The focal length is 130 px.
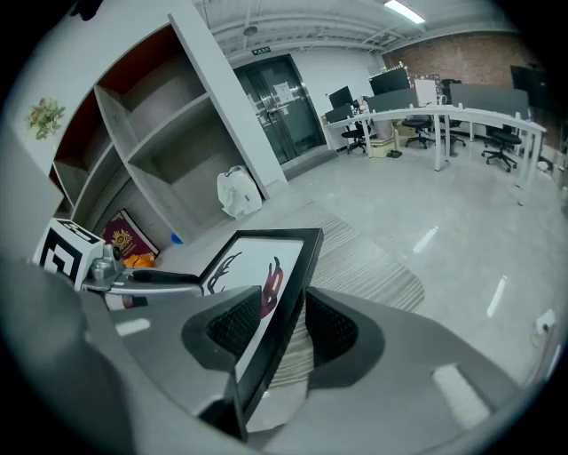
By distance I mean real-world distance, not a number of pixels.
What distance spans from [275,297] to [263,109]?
357.1 centimetres

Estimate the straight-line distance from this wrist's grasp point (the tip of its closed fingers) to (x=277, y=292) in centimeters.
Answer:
1.1

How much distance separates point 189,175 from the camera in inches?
14.01

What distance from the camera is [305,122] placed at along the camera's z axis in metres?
2.752

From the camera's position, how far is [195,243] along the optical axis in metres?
0.306

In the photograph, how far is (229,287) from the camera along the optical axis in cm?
13.8

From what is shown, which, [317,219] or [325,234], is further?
[317,219]

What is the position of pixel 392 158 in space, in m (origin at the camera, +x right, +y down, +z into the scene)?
(1.809, -1.078, 1.760)

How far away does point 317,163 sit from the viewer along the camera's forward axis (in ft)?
9.274

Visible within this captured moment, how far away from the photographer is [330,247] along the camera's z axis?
0.141 meters

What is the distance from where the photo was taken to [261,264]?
0.148 m

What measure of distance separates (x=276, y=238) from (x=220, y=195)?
0.198 metres

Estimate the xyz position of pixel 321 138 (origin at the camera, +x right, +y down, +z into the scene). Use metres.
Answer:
(0.931, -2.135, 2.988)

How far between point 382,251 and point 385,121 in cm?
279.3

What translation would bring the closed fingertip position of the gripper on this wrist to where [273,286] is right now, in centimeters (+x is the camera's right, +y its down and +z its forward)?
(-0.3, 0.7, 1.2)

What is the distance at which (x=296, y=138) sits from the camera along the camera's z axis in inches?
115.46

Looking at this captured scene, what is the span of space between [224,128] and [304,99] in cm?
344.5

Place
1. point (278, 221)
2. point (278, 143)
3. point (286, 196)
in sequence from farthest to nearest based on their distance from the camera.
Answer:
point (278, 143)
point (286, 196)
point (278, 221)

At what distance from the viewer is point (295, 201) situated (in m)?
0.260

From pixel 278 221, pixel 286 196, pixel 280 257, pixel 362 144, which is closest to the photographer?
pixel 280 257

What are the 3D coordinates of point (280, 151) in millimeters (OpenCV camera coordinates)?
(-115, -1736, 3032)

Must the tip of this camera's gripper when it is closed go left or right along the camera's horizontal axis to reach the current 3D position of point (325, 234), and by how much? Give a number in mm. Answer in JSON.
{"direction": "right", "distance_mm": 57}

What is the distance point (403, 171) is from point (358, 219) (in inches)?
45.57

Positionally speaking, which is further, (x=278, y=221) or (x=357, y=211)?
(x=357, y=211)

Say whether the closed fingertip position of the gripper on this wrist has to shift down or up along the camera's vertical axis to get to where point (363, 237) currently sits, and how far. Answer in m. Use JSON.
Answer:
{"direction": "up", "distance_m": 0.037}

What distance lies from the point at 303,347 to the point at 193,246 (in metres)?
0.329

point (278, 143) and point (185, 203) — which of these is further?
point (278, 143)
